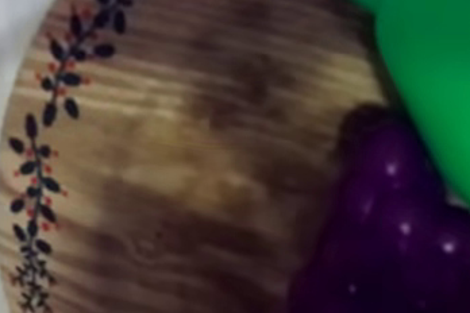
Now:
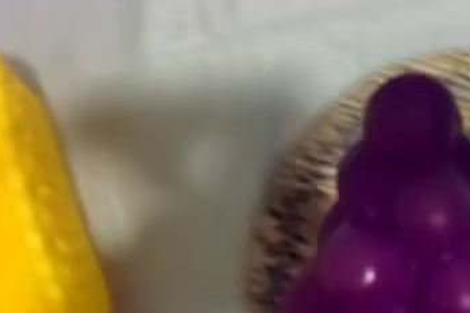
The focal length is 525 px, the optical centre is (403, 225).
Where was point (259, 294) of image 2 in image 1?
[16, 269]
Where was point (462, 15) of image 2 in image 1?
out of view
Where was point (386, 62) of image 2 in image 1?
out of view
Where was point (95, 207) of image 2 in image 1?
out of view
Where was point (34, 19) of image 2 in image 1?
out of view
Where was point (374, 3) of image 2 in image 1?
out of view
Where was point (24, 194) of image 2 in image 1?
out of view
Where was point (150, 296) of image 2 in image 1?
out of view
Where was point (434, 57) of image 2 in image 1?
out of view
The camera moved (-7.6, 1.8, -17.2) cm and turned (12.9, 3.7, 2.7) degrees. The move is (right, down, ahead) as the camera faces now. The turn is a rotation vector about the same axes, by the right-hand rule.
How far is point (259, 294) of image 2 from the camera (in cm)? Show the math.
In image 1: (16, 269)
Lens distortion: too large to triangulate
Estimated depth ≈ 32.2 cm
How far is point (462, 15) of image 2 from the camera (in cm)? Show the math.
In image 1: out of view, so can't triangulate
Estimated depth ≈ 33.0 cm
